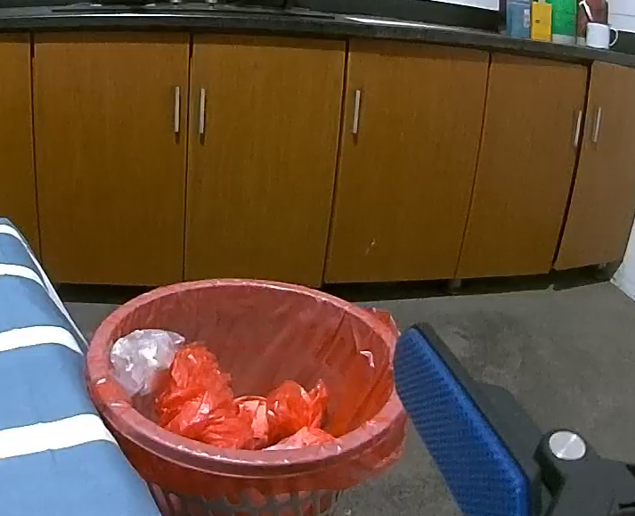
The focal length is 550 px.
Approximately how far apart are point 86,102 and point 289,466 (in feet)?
3.556

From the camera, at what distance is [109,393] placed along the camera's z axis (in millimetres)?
385

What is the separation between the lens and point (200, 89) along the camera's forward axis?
3.994 feet

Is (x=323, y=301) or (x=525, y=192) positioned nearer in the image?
(x=323, y=301)

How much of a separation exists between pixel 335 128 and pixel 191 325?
879 millimetres

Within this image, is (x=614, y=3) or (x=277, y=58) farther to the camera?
(x=614, y=3)

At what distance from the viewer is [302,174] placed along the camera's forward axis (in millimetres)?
1371

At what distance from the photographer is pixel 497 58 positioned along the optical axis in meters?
1.364

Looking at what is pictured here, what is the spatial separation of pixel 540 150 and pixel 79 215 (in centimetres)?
130.0

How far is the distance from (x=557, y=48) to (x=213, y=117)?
3.279ft

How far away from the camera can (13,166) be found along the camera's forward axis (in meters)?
1.178

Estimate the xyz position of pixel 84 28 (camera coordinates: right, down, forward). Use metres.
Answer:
(-0.518, -0.522, 1.087)

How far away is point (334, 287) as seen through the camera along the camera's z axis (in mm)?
1595

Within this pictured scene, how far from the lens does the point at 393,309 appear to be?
157.4 cm

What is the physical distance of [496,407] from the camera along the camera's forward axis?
0.095m

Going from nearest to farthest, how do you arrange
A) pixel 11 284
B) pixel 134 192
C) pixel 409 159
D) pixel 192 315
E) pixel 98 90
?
pixel 11 284
pixel 192 315
pixel 98 90
pixel 134 192
pixel 409 159

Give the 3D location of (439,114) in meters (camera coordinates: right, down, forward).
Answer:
(0.333, -0.362, 1.391)

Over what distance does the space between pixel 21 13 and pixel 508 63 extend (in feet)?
4.163

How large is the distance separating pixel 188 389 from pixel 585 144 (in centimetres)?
151.4

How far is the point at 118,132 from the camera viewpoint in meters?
1.212

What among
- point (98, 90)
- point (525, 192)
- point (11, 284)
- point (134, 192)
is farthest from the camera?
point (525, 192)

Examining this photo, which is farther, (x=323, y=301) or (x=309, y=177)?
(x=309, y=177)

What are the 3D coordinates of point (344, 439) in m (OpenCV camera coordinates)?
(0.024, 0.130, 0.382)
